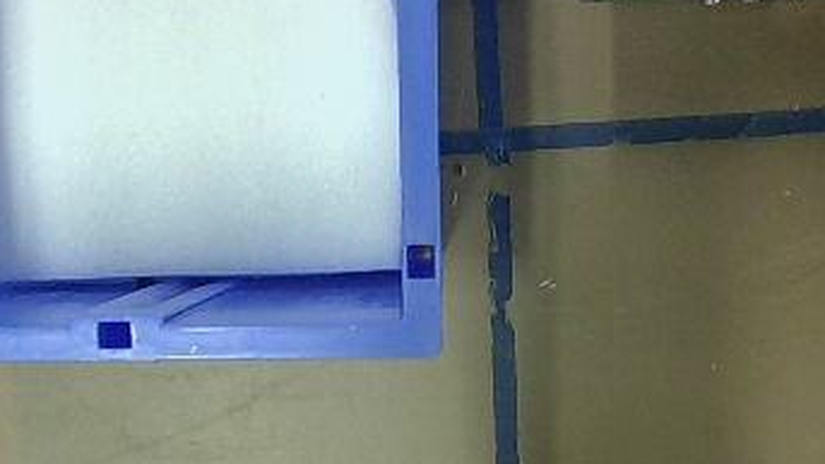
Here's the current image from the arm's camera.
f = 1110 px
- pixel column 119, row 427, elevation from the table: 0 centimetres
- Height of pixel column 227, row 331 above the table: 14 centimetres
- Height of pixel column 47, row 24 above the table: 3 centimetres
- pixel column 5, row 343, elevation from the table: 14 centimetres
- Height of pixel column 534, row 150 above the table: 0 centimetres
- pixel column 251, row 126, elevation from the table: 3 centimetres
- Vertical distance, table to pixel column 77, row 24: 3 centimetres
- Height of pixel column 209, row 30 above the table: 3 centimetres
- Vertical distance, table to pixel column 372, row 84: 3 centimetres
